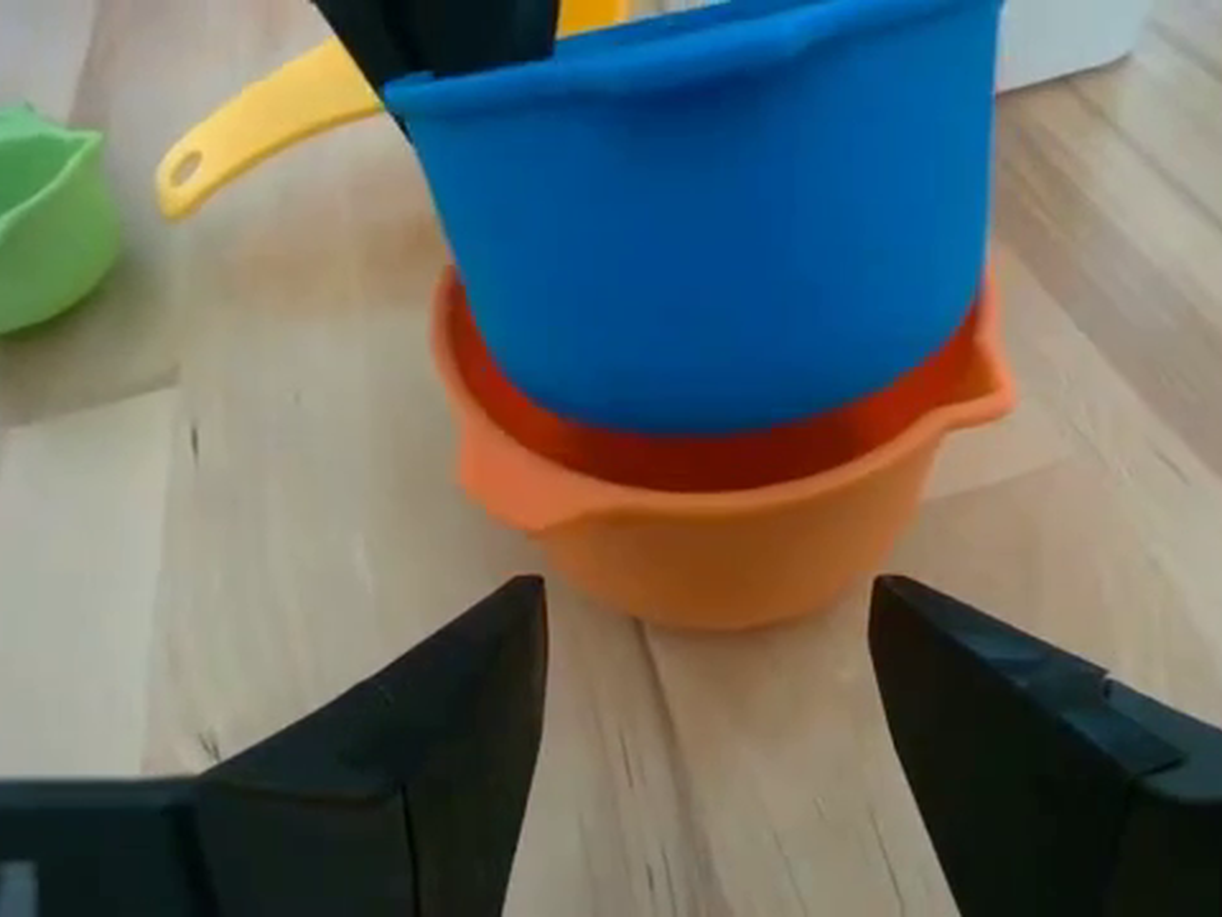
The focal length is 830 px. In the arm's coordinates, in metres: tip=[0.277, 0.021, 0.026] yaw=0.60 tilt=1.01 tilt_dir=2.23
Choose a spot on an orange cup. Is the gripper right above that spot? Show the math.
Orange cup: at (714, 533)
Spot straight below the gripper: (728, 722)
Gap right in the picture: about 0.000 m
Gap up in the picture: about 0.009 m
Picture right, in the arm's axes = (cos(yaw), sin(yaw)) = (cos(0.60), sin(0.60)) = (0.825, 0.565)
Picture up, in the arm's axes = (-sin(yaw), cos(yaw)) = (-0.565, 0.825)
Move = gap right * picture right + gap up * picture up = 0.000 * (0.825, 0.565) + 0.009 * (-0.565, 0.825) = (-0.005, 0.007) m
Target = tip + move = (0.277, 0.021) + (-0.005, 0.007) = (0.272, 0.028) m
Distance to move = sqrt((-0.005)^2 + 0.007^2) = 0.009 m
Lined up (within 0.02 m)? 0.009 < 0.02, so yes
